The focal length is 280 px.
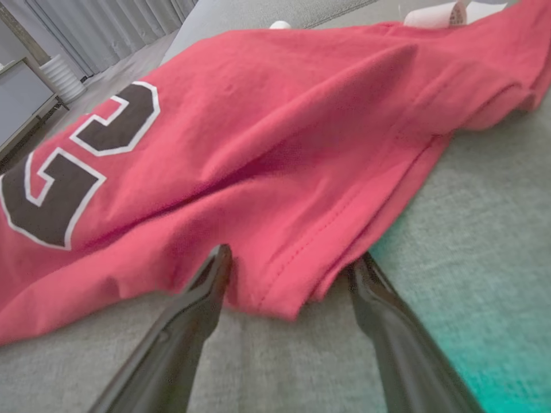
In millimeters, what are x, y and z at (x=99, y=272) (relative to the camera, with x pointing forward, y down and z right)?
(115, 27, -72)

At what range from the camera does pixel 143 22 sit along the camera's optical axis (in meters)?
3.092

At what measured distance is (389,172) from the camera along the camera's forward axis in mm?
106

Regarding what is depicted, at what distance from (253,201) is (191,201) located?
0.030m

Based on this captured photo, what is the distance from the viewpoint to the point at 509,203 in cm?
8.6

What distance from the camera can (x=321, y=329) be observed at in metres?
0.083

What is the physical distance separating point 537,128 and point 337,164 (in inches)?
2.90

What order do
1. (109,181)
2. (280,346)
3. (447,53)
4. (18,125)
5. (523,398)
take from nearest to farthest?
1. (523,398)
2. (280,346)
3. (447,53)
4. (109,181)
5. (18,125)

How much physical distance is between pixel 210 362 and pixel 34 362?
0.091m

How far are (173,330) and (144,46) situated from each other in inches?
152.86

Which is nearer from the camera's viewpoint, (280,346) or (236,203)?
(280,346)

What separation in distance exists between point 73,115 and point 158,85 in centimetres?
278.1

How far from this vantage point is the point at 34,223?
13.0 centimetres

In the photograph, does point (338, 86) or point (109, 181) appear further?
point (109, 181)

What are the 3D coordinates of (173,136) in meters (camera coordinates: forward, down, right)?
(0.127, -0.030, -0.045)

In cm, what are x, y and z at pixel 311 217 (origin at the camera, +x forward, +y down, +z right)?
(10.3, 0.4, 1.3)

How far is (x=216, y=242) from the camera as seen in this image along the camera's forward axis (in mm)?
112

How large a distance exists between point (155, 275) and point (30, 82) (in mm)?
3075

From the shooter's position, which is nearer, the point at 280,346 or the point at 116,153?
the point at 280,346

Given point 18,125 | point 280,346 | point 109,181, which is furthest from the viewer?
point 18,125

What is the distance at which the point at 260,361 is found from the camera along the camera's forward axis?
0.273 ft

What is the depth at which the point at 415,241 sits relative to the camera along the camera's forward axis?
89 millimetres

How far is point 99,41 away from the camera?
315.6 cm
